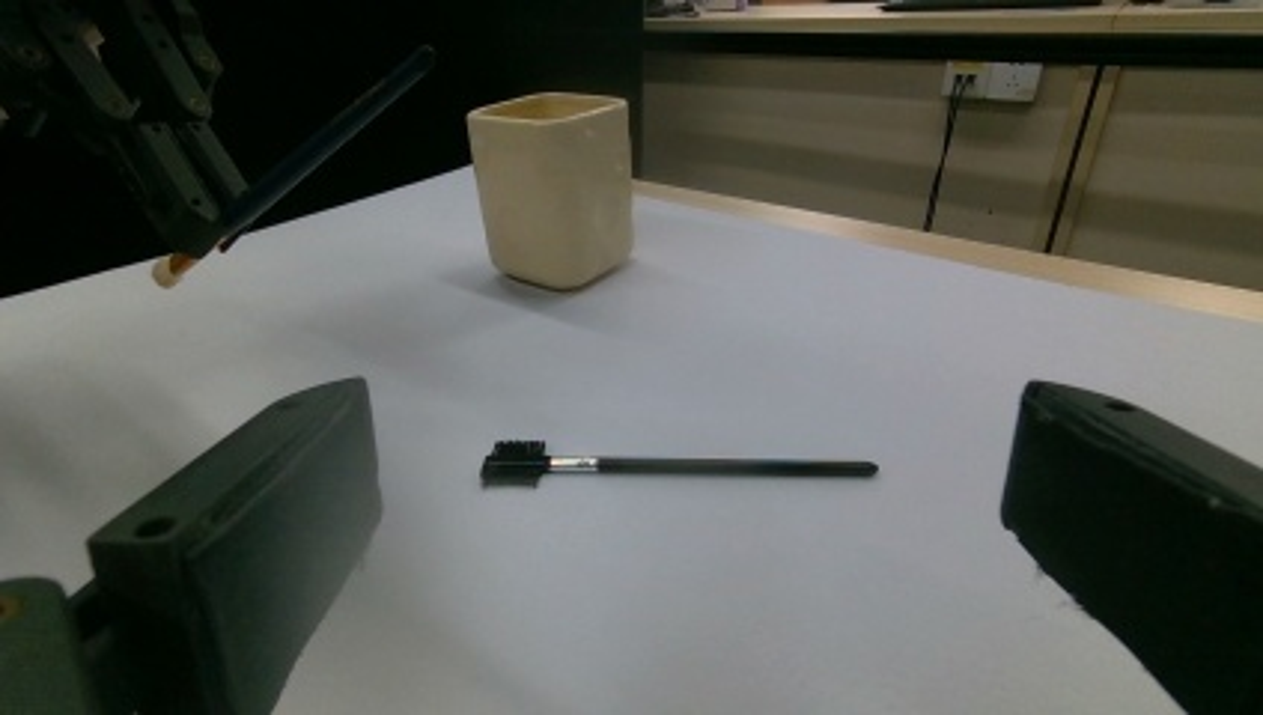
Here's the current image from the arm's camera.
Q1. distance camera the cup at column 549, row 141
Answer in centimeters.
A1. 37.1 centimeters

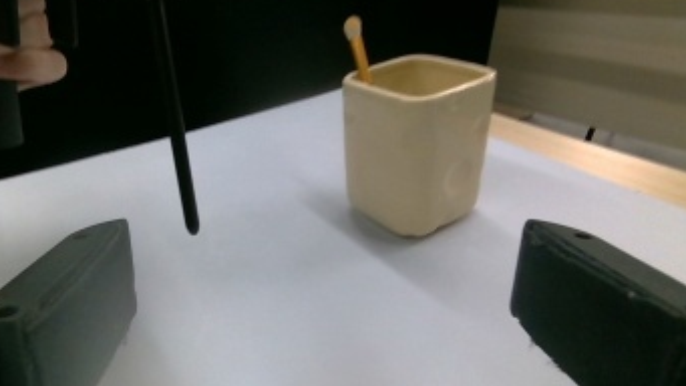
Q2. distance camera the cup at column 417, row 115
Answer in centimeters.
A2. 26.5 centimeters

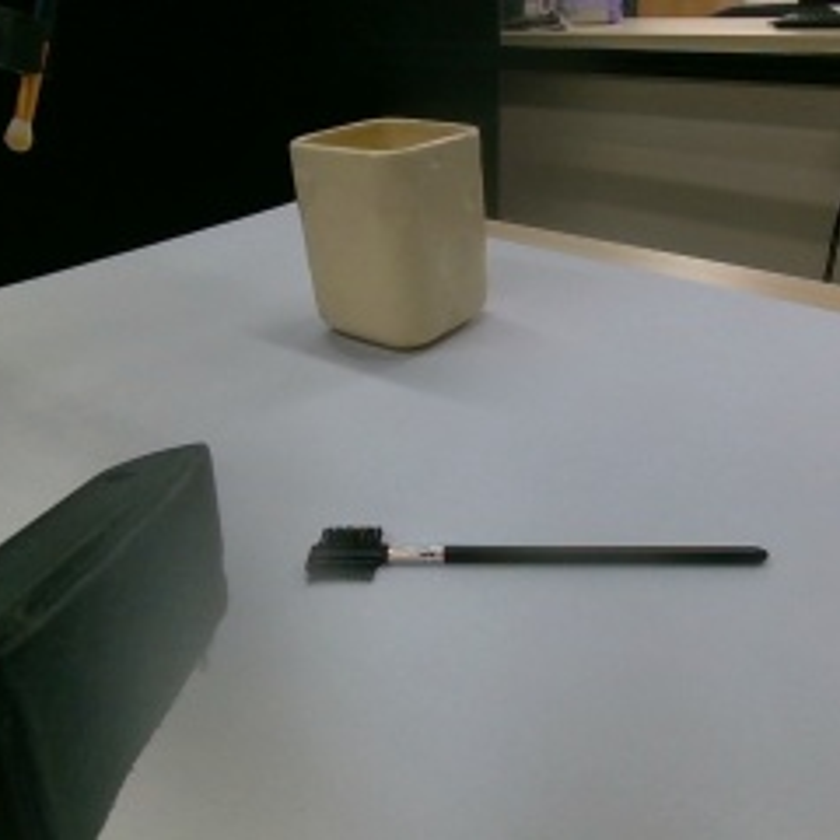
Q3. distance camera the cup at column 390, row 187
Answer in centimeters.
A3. 37.4 centimeters

